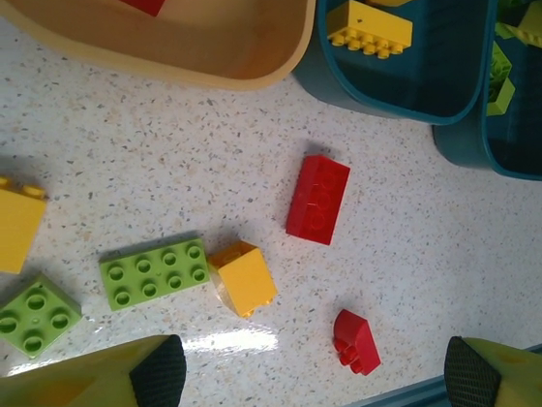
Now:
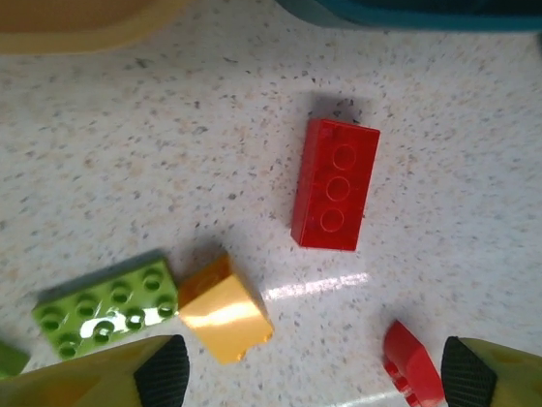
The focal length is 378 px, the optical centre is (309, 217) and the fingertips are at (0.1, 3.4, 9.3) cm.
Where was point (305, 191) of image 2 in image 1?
[303, 200]
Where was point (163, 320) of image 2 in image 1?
[196, 283]
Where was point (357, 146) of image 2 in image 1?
[336, 176]
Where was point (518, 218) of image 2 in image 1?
[420, 243]
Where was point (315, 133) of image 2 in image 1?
[313, 162]
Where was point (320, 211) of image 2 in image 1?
[311, 214]
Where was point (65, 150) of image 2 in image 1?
[149, 149]
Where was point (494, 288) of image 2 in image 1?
[405, 292]
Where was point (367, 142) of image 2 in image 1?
[342, 175]
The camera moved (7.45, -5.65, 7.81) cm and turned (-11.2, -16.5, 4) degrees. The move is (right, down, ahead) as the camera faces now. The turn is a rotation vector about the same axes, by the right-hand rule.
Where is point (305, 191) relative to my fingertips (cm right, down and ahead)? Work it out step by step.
Match in image 1: (303, 200)
Lens distortion: small
Corrected for the turn = (303, 200) rotated by (11.2, 16.5, -4) degrees = (412, 118)
Parallax in x = 412 - 305 = 107 px
Pixels from centre = 412 - 309 = 103 px
Depth = (focal length * move right - pixels from centre * move ahead) / parallax = (378 * 7.45 - 103 * 7.81) / 107 = (2816.1 - 804.43) / 107 = 2011.67 / 107 = 18.8 cm
Right of the camera = (x - centre x) * depth / focal length = (305 - 309) * 18.8 / 378 = -0.2 cm
Down from the camera = (y - centre y) * depth / focal length = (191 - 217) * 18.8 / 378 = -1.3 cm
From the fingertips = (right, down, depth) - fingertips = (-0.2, -1.3, 18.8) - (0.1, 3.4, 9.3) = (-0.3, -4.7, 9.5) cm
If I closed now, would that point be between the fingertips? no
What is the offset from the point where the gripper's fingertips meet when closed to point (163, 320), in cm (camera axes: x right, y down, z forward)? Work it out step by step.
Match in image 1: (196, 283)
Lens distortion: small
Corrected for the turn = (196, 283) rotated by (11.2, 16.5, -4) degrees = (311, 210)
Parallax in x = 311 - 163 = 148 px
Pixels from centre = 311 - 309 = 2 px
Depth = (focal length * move right - pixels from centre * move ahead) / parallax = (378 * 7.45 - 2 * 7.81) / 148 = (2816.1 - 15.62) / 148 = 2800.48 / 148 = 18.9 cm
Right of the camera = (x - centre x) * depth / focal length = (163 - 309) * 18.9 / 378 = -7.3 cm
Down from the camera = (y - centre y) * depth / focal length = (320 - 217) * 18.9 / 378 = 5.1 cm
From the fingertips = (right, down, depth) - fingertips = (-7.3, 5.1, 18.9) - (0.1, 3.4, 9.3) = (-7.4, 1.7, 9.6) cm
If I closed now, would that point be between the fingertips? no
